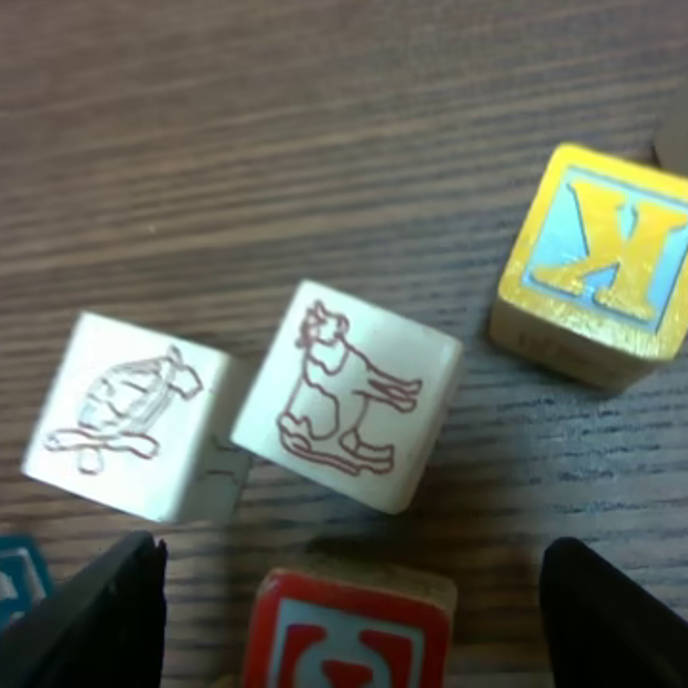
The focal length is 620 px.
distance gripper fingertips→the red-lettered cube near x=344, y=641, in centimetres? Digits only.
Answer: 1.1
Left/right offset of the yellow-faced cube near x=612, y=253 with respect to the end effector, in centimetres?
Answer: 3.8 right
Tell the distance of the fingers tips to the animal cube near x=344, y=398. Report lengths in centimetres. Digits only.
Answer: 2.6
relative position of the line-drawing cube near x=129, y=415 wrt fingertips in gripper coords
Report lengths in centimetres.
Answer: 4.1 left, then 1.6 up, then 1.8 forward
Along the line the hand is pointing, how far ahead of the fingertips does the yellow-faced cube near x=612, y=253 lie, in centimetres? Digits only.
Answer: 2.4
